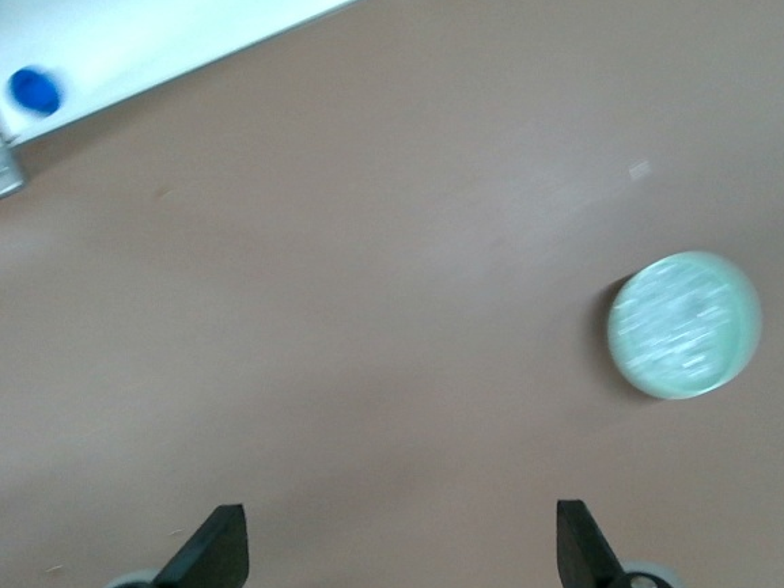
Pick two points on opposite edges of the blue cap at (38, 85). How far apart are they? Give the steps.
Actual span ≈ 4.0 cm
Endpoints: (27, 109), (45, 72)
Span in the image = √((45 − 27)² + (109 − 72)²) = 41 px
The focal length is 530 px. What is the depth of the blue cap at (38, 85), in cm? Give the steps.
Depth = focal length × actual span ÷ span in the image = 530 × 4.0 ÷ 41 = 51.7 cm
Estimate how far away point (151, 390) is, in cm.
52.6
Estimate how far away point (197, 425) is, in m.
0.528
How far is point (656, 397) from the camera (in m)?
0.545
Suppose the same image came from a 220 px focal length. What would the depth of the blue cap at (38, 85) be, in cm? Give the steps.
Depth = focal length × actual span ÷ span in the image = 220 × 4.0 ÷ 41 = 21.5 cm
